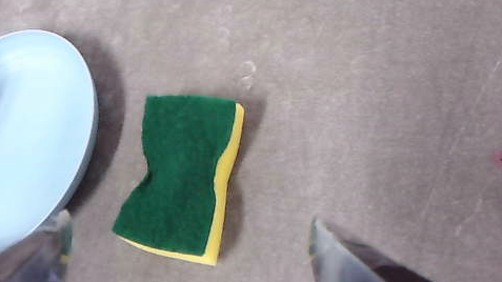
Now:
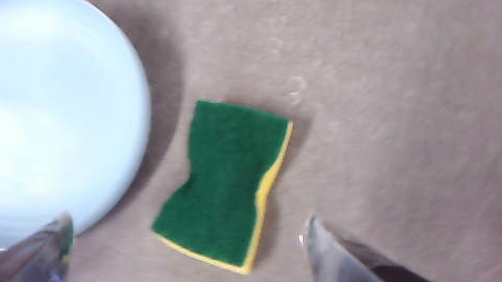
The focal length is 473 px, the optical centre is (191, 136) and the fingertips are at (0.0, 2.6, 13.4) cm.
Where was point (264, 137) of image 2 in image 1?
[214, 120]
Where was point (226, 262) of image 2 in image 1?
[187, 253]
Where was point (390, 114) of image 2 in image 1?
[342, 83]
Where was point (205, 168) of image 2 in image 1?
[159, 161]
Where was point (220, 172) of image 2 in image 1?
[174, 162]
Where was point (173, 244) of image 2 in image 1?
[134, 242]
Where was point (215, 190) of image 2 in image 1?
[170, 182]
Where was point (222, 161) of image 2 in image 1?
[174, 151]
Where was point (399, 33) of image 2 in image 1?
[341, 2]
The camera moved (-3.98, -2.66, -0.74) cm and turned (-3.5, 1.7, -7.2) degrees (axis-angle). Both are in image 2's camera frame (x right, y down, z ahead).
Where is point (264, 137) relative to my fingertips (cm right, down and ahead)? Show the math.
Same point in image 1: (214, 120)
Lens distortion: small
Without the rotation = (214, 120) rotated by (3.5, -1.7, 7.2) degrees = (204, 93)
Disparity in x = 204 - 264 = -60 px
Pixels from centre = 204 - 191 = 13 px
Depth = (focal length × move right - pixels from centre × move ahead) / disparity = (473 × (-3.98) - 13 × (-0.74)) / (-60) = (-1882.54 - (-9.62)) / (-60) = -1872.92 / (-60) = 31.2 cm
Right of the camera = (x - centre x) × depth / focal length = (264 - 191) × 31.2 / 473 = 4.8 cm
Down from the camera = (y - centre y) × depth / focal length = (137 - 136) × 31.2 / 473 = 0.1 cm
Offset = (right, down, depth) - fingertips = (4.8, 0.1, 31.2) - (0.0, 2.6, 13.4) = (4.8, -2.5, 17.8) cm
Would the fingertips close on that exact spot? no
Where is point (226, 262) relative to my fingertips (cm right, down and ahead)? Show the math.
Same point in image 1: (187, 253)
Lens distortion: small
Without the rotation = (187, 253) rotated by (3.5, -1.7, 7.2) degrees = (160, 221)
Disparity in x = 160 - 226 = -66 px
Pixels from centre = 160 - 191 = -31 px
Depth = (focal length × move right - pixels from centre × move ahead) / disparity = (473 × (-3.98) - (-31) × (-0.74)) / (-66) = (-1882.54 - 22.94) / (-66) = -1905.48 / (-66) = 28.9 cm
Right of the camera = (x - centre x) × depth / focal length = (226 - 191) × 28.9 / 473 = 2.1 cm
Down from the camera = (y - centre y) × depth / focal length = (262 - 136) × 28.9 / 473 = 7.7 cm
Offset = (right, down, depth) - fingertips = (2.1, 7.7, 28.9) - (0.0, 2.6, 13.4) = (2.1, 5.1, 15.5) cm
Would the fingertips close on that exact spot? no
